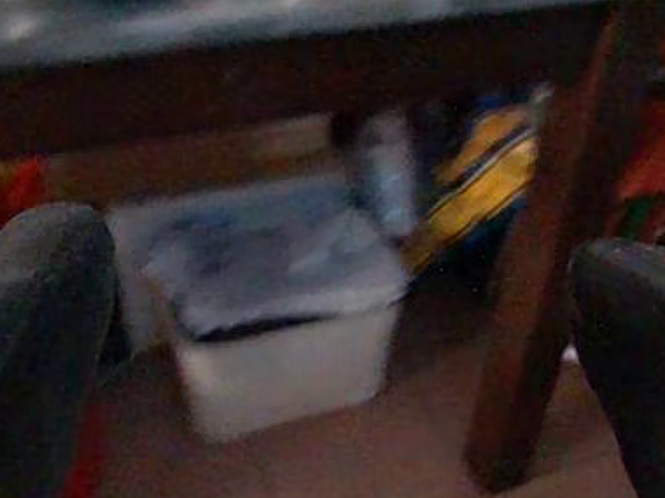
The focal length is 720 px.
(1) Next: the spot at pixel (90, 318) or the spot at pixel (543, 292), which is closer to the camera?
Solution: spot at pixel (90, 318)
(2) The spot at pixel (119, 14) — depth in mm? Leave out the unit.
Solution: 440
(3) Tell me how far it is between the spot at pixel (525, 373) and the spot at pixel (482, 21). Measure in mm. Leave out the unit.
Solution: 459
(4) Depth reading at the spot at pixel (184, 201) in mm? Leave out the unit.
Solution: 1029
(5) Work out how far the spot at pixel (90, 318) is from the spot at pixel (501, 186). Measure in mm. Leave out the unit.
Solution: 952
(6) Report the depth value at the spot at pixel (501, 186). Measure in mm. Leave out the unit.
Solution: 998
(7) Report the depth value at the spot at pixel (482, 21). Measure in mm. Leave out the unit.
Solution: 548
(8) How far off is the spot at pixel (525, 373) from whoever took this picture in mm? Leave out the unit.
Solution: 855
